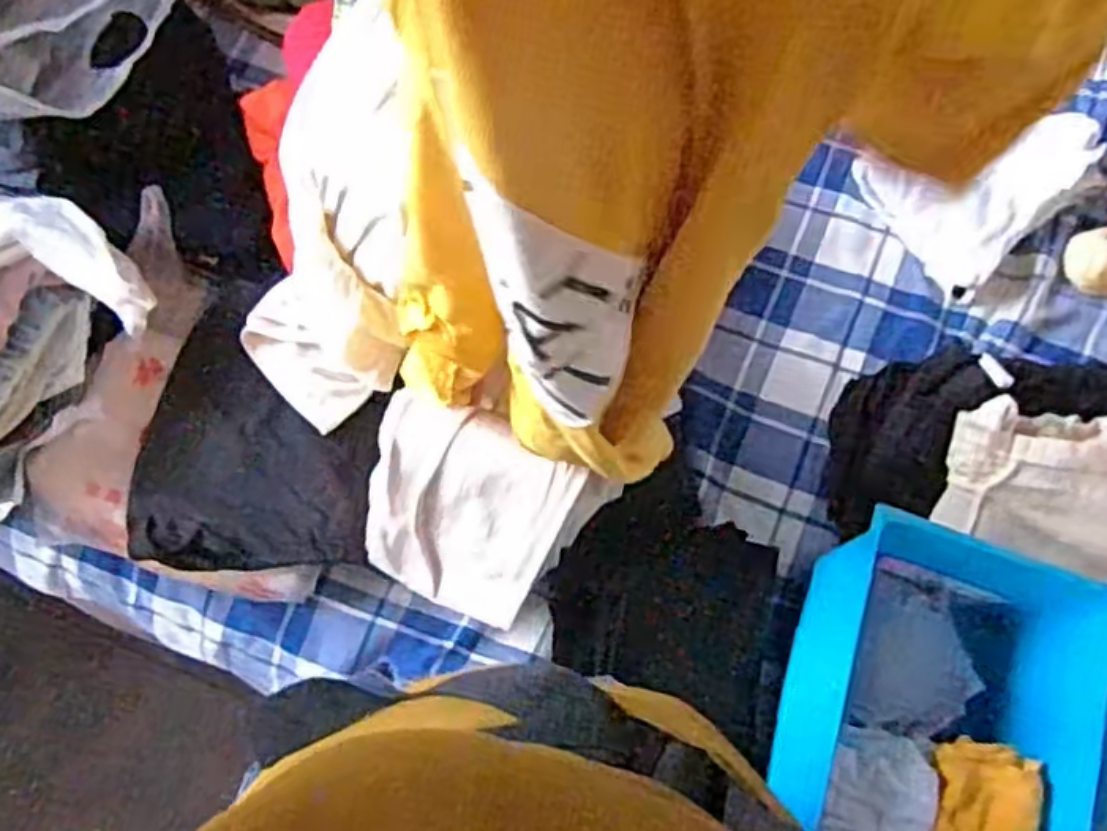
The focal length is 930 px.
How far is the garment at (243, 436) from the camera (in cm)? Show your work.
Opposite edges: (243, 286), (243, 572)
True span ≈ 24.5 cm
Span in pixels = 572 − 286 = 286 px
Distance from the camera = focal length × true span ÷ span in pixels = 930 × 24.5 ÷ 286 = 79.7 cm
